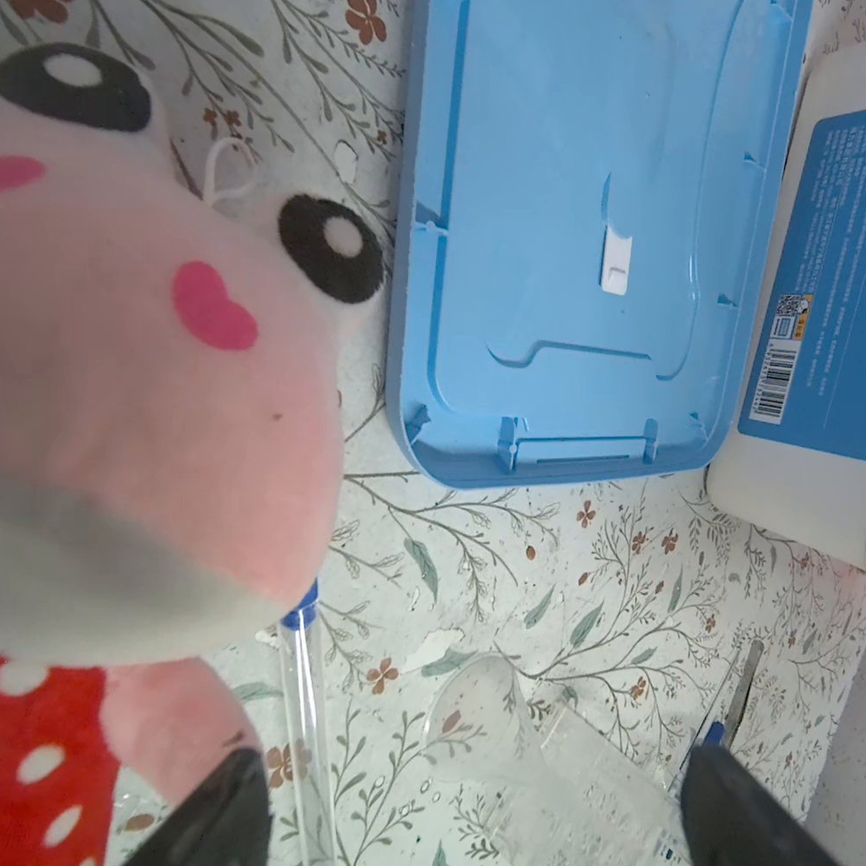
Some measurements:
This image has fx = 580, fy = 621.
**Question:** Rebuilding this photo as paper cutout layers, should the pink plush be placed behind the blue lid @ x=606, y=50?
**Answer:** No

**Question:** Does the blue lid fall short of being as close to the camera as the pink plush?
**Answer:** Yes

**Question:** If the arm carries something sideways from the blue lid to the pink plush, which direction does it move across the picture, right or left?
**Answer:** Left

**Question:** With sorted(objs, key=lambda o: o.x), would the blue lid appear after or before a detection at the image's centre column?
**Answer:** After

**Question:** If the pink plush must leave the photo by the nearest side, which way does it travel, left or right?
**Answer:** Left

